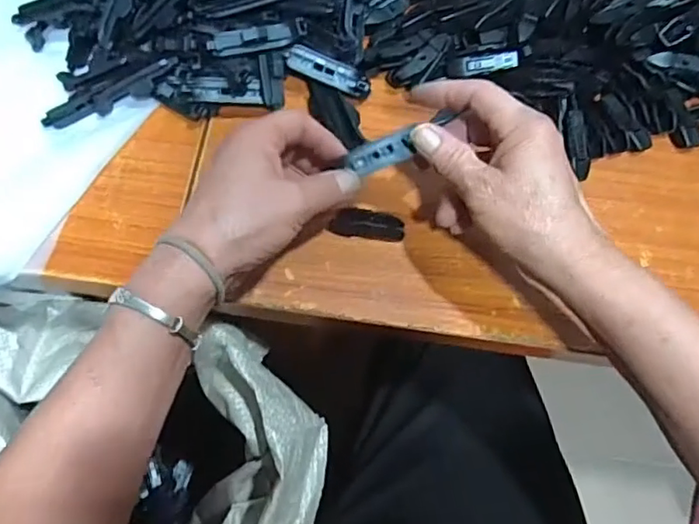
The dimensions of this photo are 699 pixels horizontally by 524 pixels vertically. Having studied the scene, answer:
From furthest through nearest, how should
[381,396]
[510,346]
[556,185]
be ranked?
[381,396] > [510,346] > [556,185]

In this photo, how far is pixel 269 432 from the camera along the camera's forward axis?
40.5 centimetres

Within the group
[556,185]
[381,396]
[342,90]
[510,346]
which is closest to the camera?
[556,185]

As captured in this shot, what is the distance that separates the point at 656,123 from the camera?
1.522ft

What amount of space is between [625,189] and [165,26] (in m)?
0.373

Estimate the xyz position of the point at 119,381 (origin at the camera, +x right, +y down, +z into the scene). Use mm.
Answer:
(-112, 57, 268)

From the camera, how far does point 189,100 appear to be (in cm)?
41.7

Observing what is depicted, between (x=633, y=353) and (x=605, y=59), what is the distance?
10.59 inches

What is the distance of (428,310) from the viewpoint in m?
0.401

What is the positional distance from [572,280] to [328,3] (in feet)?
0.874

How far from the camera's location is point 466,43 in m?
0.458

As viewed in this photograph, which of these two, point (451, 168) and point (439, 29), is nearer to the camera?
point (451, 168)

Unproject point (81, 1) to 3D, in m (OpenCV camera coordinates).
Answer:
(-0.210, -0.203, 0.421)

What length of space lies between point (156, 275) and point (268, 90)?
0.201 metres

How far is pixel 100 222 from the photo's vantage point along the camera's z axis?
401 millimetres

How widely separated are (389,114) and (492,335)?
187 millimetres

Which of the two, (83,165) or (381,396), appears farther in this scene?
(381,396)

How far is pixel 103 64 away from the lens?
41.3cm

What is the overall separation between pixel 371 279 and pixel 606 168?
8.24 inches

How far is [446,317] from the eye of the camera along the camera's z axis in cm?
40.0

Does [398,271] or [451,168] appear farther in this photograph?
[398,271]

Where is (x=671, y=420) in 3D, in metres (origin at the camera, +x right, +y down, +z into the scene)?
(0.166, 0.082, 0.313)

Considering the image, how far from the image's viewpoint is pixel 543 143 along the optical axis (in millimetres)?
319
